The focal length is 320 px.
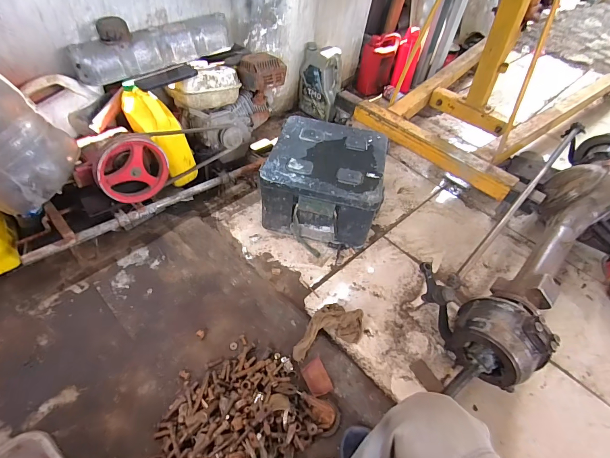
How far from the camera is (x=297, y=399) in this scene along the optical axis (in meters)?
0.729

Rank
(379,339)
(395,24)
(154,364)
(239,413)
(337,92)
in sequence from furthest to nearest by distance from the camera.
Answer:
(395,24)
(337,92)
(379,339)
(154,364)
(239,413)

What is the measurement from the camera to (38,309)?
86.3 cm

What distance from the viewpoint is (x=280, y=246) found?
3.523 ft

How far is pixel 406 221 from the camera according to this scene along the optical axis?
3.891 feet

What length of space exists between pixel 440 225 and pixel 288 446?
2.818 ft

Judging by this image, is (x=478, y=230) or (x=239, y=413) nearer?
(x=239, y=413)

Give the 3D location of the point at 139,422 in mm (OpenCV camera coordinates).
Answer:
(-365, 427, 710)

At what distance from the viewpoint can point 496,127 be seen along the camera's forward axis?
140.3 centimetres

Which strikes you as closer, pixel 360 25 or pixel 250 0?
pixel 250 0

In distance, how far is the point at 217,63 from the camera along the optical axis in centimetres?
102.4

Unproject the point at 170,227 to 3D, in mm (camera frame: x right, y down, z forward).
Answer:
(-445, -6, 1061)

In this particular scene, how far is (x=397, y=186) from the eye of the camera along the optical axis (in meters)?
1.326

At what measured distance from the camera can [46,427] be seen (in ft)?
2.255

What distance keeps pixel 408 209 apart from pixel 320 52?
2.472 feet

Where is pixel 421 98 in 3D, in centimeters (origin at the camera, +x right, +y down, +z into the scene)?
(52.5, -59.1, 145.2)

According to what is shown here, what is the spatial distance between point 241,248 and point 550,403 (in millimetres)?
926

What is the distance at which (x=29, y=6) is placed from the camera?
30.46 inches

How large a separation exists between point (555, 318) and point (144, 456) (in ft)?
3.921

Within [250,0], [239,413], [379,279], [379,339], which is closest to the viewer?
[239,413]

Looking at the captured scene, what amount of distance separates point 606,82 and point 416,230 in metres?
1.514

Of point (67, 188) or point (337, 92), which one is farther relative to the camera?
point (337, 92)

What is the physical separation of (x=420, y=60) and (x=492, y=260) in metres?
1.171
